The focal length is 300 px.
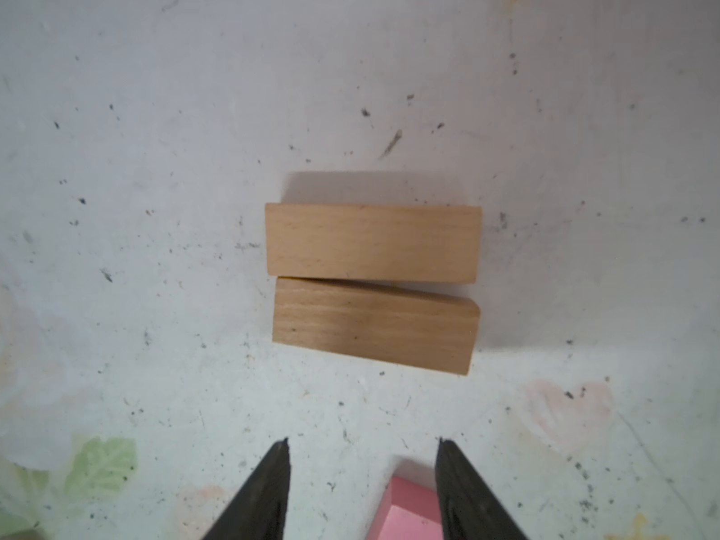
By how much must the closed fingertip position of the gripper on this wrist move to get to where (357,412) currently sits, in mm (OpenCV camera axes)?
(-1, 4, 40)

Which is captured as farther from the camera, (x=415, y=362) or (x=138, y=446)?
(x=138, y=446)

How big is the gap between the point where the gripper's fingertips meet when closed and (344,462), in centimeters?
5.3

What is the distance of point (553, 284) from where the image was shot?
0.115 metres

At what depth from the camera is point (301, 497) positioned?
0.141 m

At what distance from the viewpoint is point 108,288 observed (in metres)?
0.137

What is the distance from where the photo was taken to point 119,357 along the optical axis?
0.463 feet

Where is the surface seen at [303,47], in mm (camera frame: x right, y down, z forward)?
(-20, -75, 114)

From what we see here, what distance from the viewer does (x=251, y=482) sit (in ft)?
0.240

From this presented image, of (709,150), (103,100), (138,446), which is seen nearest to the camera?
(709,150)

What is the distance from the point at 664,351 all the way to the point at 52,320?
263 mm

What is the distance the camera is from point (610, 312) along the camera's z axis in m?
0.114

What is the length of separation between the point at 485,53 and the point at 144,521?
0.253 meters

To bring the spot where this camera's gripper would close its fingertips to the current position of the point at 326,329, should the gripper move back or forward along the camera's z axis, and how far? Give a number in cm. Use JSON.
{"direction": "forward", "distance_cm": 2.1}

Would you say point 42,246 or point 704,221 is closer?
point 704,221

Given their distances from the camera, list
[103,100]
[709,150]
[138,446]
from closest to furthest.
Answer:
[709,150], [103,100], [138,446]

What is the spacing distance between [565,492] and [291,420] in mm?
125

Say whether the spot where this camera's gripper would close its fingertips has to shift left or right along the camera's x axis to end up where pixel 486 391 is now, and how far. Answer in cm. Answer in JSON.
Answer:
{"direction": "right", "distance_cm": 5.3}

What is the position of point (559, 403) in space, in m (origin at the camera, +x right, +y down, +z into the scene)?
(0.082, 0.052, 0.121)

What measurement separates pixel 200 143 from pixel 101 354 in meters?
0.104

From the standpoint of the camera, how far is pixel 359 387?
130mm

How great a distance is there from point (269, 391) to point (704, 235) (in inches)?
7.00

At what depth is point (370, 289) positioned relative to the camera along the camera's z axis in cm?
11.0

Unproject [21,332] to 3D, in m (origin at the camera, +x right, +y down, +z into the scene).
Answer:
(-0.162, 0.028, 0.145)

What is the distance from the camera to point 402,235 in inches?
4.09

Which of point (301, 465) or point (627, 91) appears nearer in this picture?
point (627, 91)

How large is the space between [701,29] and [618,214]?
0.057m
